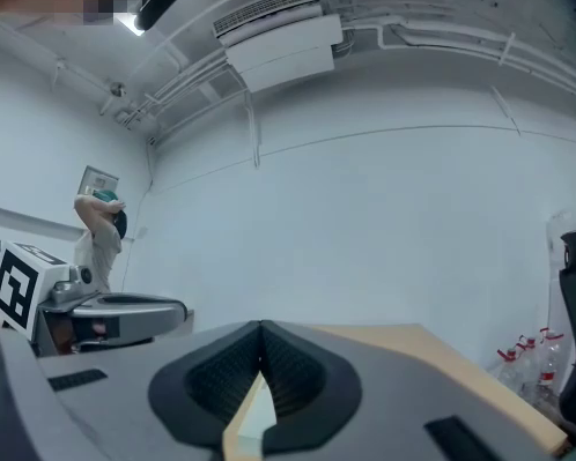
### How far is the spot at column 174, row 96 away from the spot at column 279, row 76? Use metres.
Roughly 1.33 m.

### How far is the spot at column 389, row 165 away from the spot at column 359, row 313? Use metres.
Roughly 1.07 m.

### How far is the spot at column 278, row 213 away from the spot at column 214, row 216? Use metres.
Roughly 0.65 m.

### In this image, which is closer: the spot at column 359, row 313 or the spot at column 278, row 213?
The spot at column 359, row 313.

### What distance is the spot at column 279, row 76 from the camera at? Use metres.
Roughly 1.40 m.

